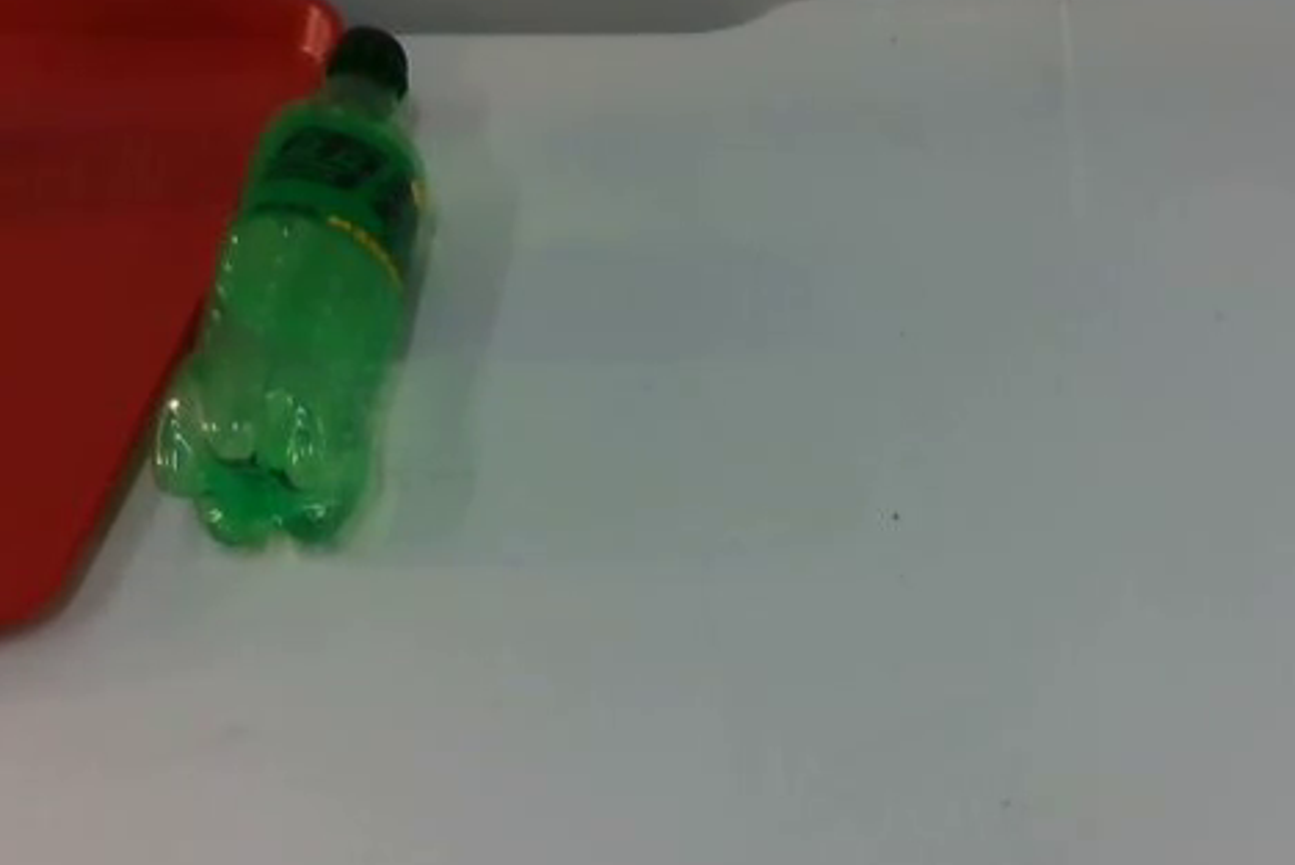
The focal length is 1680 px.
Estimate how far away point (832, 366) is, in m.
0.58
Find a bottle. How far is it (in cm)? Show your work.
Pixel: (274, 402)
Endpoints: (220, 267), (406, 311)
Span in the image = √((406 − 220)² + (311 − 267)²) = 191 px
Actual span ≈ 6.1 cm
Depth = focal length × actual span ÷ span in the image = 1680 × 6.1 ÷ 191 = 53.7 cm
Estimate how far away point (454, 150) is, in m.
0.67
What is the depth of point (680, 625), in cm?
51.0
